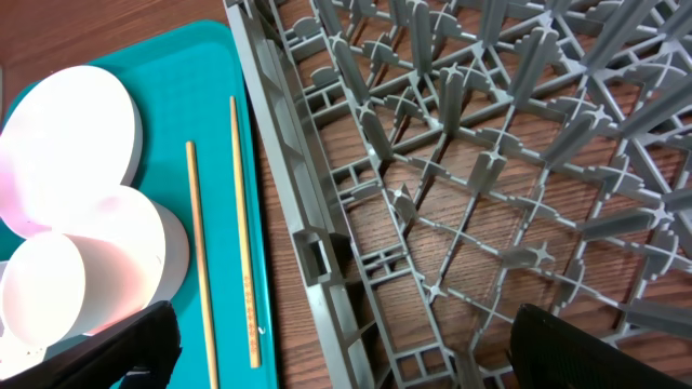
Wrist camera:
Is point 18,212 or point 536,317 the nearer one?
Point 536,317.

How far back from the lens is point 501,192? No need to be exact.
Approx. 26cm.

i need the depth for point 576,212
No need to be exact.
Approx. 24cm.

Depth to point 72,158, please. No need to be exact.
Approx. 37cm.

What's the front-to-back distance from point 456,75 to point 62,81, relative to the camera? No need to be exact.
Approx. 19cm.

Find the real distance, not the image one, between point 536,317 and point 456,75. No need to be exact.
Approx. 14cm.

